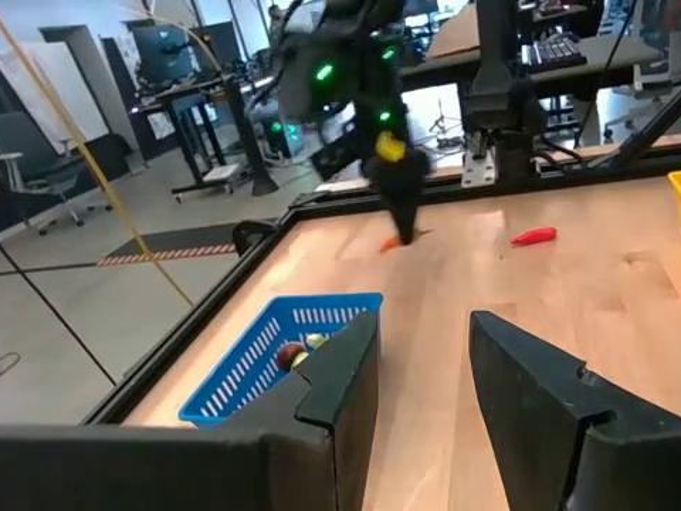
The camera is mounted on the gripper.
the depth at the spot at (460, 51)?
about 118.1 centimeters
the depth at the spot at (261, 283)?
about 61.7 centimeters
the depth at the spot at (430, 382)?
about 36.7 centimeters
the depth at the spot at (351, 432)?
about 7.0 centimeters
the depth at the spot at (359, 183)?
about 83.5 centimeters
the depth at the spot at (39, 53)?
about 473.0 centimeters
